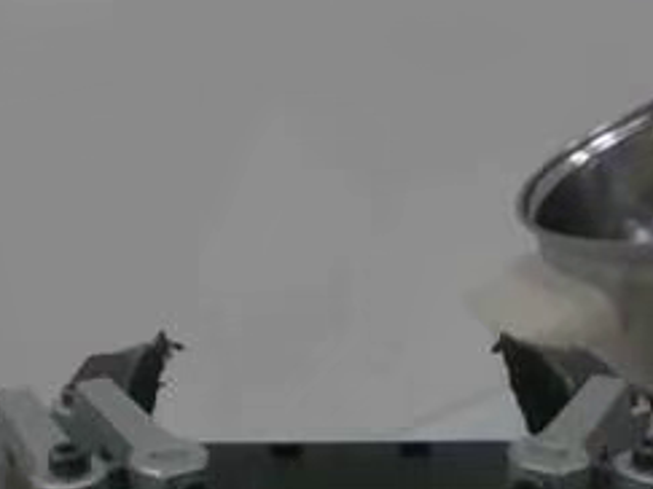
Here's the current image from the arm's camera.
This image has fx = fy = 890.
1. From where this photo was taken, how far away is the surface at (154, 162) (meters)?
0.693m
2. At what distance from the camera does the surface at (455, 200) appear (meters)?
0.724m
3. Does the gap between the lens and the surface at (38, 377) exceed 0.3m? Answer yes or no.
yes
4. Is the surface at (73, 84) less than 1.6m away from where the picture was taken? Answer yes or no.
yes
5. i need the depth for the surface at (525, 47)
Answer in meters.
0.698m
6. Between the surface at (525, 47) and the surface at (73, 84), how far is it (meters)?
0.357m
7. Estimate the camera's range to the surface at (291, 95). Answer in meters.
0.690m
